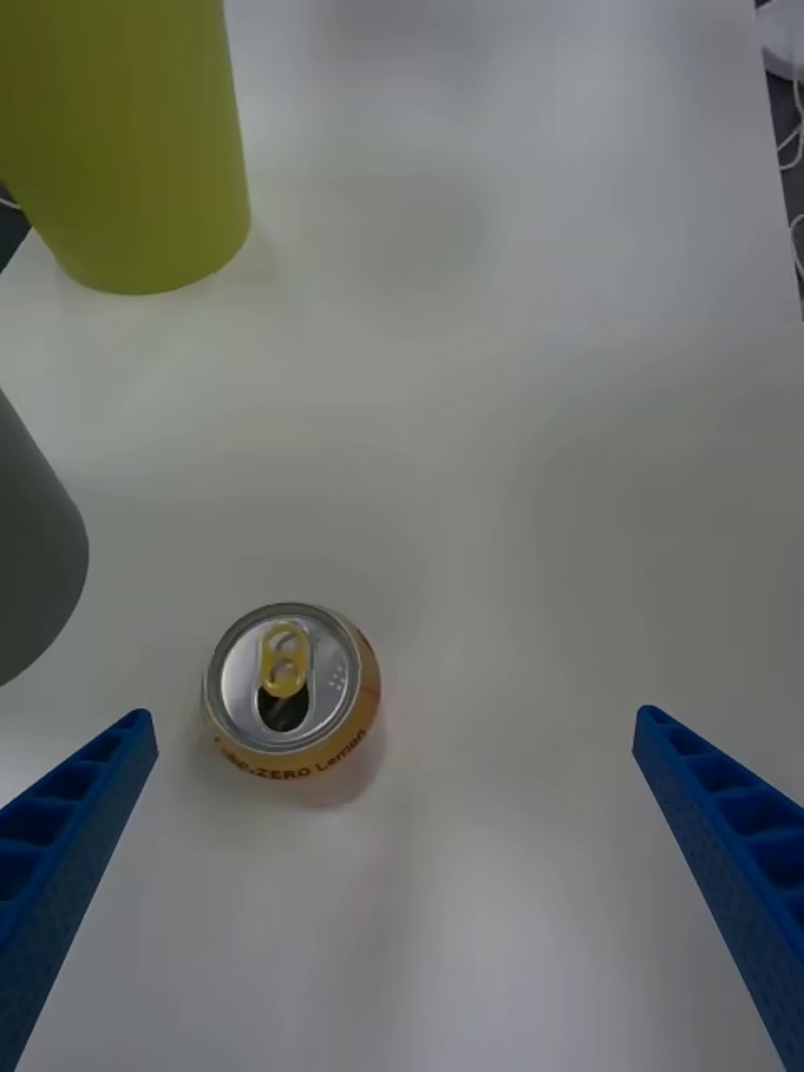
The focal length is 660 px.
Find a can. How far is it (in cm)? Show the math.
Location: (277, 690)
Edges: (292, 603), (292, 779)
Size in pixels = 779 − 603 = 176 px
Physical size ≈ 6.1 cm
Depth = focal length × physical size ÷ size in pixels = 660 × 6.1 ÷ 176 = 22.9 cm
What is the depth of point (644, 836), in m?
0.315
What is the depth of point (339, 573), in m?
0.384
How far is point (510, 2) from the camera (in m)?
0.712
